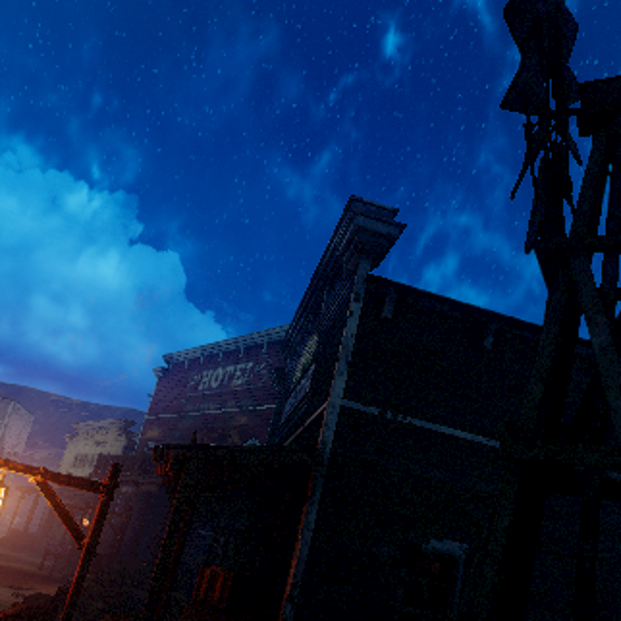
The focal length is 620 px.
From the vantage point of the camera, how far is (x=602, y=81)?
573 centimetres

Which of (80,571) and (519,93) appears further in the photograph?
(80,571)

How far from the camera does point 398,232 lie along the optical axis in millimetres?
10325

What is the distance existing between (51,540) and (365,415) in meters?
32.0

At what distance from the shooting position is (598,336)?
4353 millimetres

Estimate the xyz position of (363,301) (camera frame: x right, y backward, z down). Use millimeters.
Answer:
(886, -10129, -96)

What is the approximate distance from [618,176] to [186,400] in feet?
101

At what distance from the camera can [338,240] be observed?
1125cm

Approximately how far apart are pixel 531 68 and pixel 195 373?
102 feet

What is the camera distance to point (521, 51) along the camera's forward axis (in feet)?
17.4

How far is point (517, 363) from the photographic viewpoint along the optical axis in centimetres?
1028

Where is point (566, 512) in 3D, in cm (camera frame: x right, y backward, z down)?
(410, -948, 325)

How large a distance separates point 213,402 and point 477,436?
23418mm

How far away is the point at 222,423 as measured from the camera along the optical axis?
3001cm

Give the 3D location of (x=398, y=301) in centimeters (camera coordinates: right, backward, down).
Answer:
(147, -1025, -10)

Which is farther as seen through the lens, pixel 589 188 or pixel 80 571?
pixel 80 571

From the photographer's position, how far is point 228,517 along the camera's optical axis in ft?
64.6

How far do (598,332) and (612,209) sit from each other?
4.57 feet

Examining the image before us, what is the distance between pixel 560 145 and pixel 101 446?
128 ft

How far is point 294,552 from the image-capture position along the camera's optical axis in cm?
861
